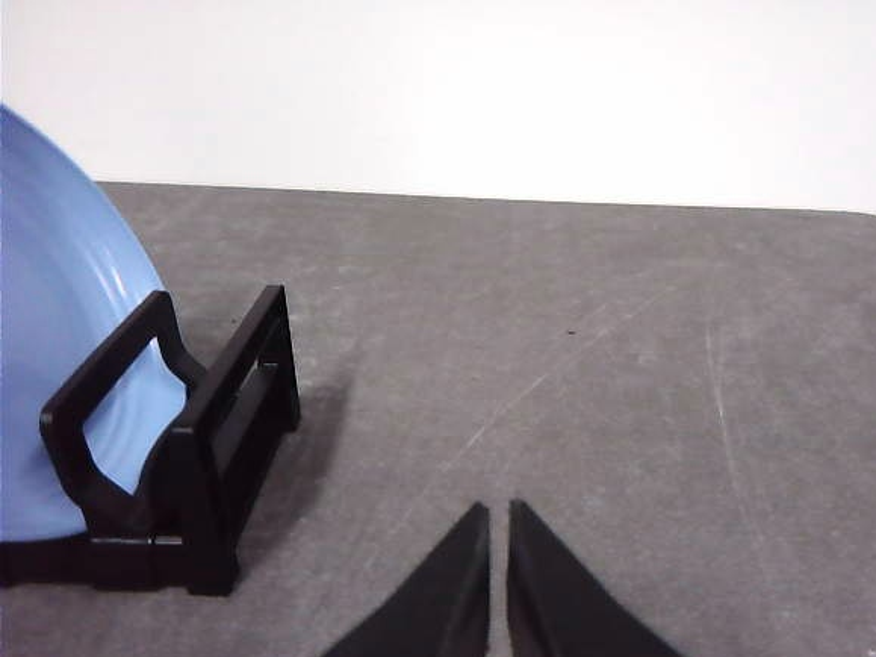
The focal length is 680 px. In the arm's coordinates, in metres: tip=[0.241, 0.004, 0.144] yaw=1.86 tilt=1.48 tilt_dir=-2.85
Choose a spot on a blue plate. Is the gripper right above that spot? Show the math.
Blue plate: pixel (76, 271)
Spot straight below the gripper: below the image
Error right in the image ≈ -0.206 m
Error up in the image ≈ 0.223 m
Image right, in the arm's axes = (cos(yaw), sin(yaw)) = (cos(1.86), sin(1.86)) = (-0.285, 0.958)
Image up, in the arm's axes = (-sin(yaw), cos(yaw)) = (-0.958, -0.285)
Move = error right × image right + error up × image up = -0.206 × (-0.285, 0.958) + 0.223 × (-0.958, -0.285) = (-0.155, -0.261) m
Target = tip + move = (0.241, 0.004) + (-0.155, -0.261) = (0.086, -0.257) m
Distance to move = √((-0.155)² + (-0.261)²) = 0.304 m
Lined up (within 0.02 m)? 0.304 ≥ 0.02, so no
